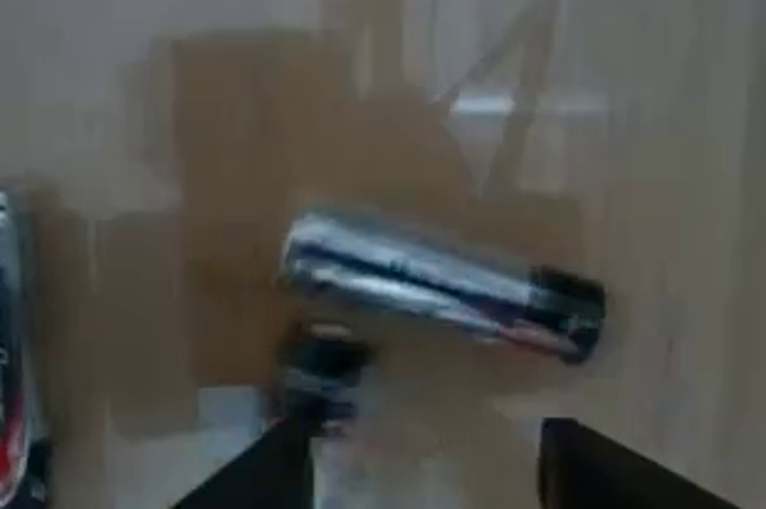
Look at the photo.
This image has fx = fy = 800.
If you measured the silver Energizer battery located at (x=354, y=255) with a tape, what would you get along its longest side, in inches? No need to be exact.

2

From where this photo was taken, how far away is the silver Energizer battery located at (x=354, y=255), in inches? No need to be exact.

5

